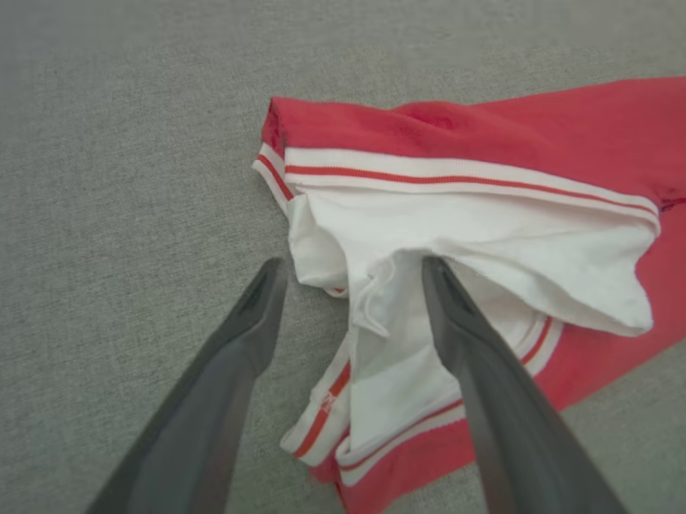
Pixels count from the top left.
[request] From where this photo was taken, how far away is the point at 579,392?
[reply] 14.8 cm
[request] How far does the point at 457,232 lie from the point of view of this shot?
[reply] 14.4 cm
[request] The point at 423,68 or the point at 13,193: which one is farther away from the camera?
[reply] The point at 423,68
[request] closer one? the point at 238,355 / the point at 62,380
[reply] The point at 238,355
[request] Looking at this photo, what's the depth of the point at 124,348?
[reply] 13.7 cm
